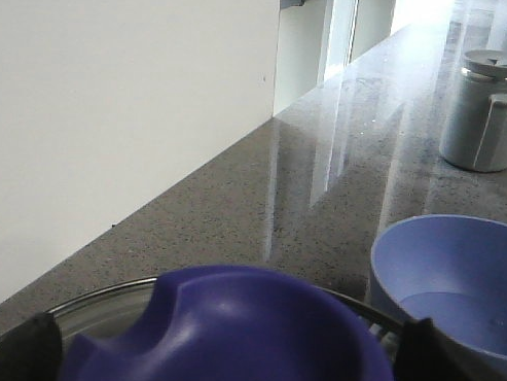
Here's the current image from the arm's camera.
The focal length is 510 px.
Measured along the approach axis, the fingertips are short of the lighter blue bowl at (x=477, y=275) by 25.3 cm.
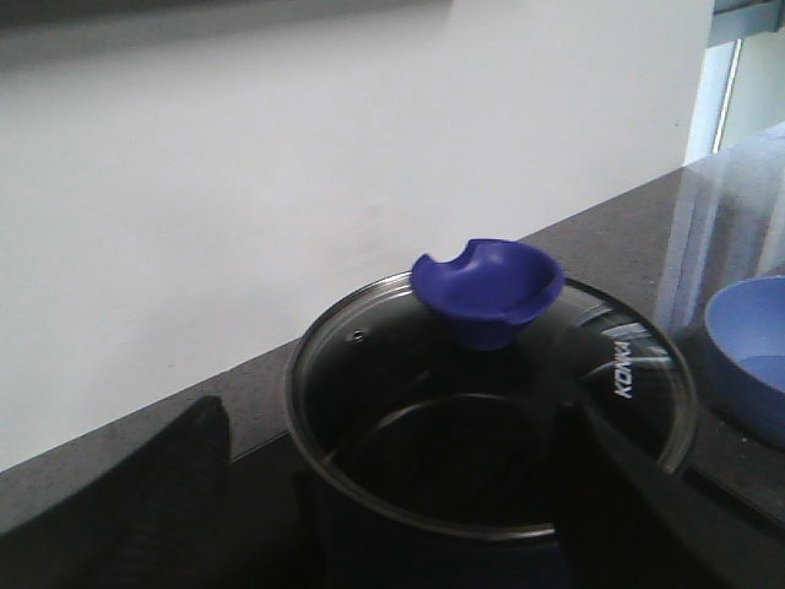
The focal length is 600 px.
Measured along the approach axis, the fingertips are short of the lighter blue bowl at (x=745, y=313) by 30.7 cm.
